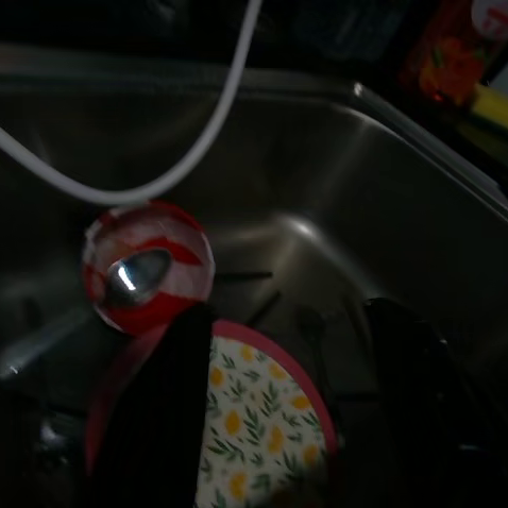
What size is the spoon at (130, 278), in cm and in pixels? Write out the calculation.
Physical size ≈ 4.9 cm
Endpoints: (106, 278), (164, 278)
Apparent size = 164 - 106 = 58 px
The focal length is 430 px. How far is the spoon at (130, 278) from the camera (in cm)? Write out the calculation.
Depth = focal length * physical size / apparent size = 430 * 4.9 / 58 = 36.3 cm
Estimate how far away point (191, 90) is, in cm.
36.5
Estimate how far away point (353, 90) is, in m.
0.517
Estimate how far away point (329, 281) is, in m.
0.548
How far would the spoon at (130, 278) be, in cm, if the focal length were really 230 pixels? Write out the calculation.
Depth = focal length * physical size / apparent size = 230 * 4.9 / 58 = 19.4 cm
